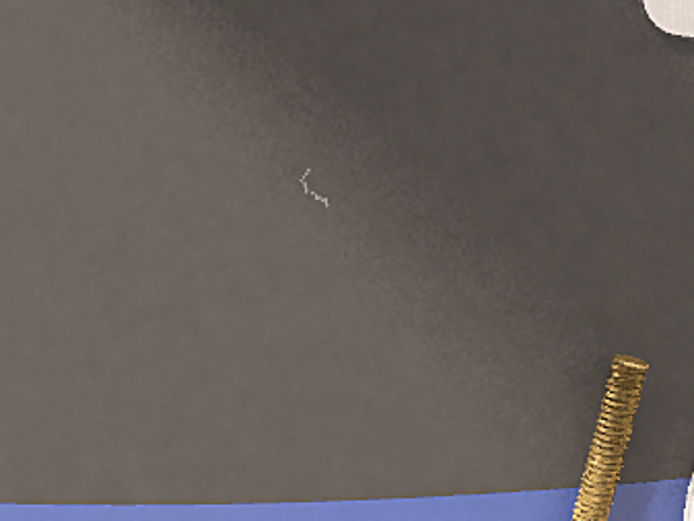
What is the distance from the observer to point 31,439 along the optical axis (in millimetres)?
174

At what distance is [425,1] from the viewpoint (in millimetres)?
153

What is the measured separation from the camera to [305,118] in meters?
0.158

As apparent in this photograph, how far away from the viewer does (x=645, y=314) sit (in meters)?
0.155

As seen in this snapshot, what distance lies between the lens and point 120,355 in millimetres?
169

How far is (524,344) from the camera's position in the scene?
0.521 feet
